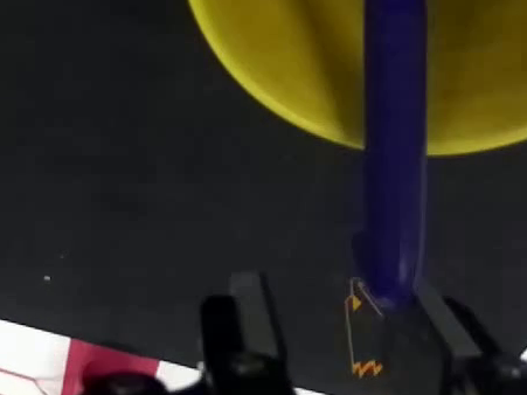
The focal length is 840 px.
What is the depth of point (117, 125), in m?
0.298
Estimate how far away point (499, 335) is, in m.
0.341
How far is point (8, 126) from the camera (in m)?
0.307
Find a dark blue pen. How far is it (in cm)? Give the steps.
Position in the image: (394, 66)
Opposite edges: (364, 74), (426, 76)
Span in pixels = sqrt((426 - 364)^2 + (76 - 74)^2) = 62 px
Actual span: about 1.0 cm
Distance = focal length * actual span / span in pixels = 840 * 1.0 / 62 = 13.5 cm
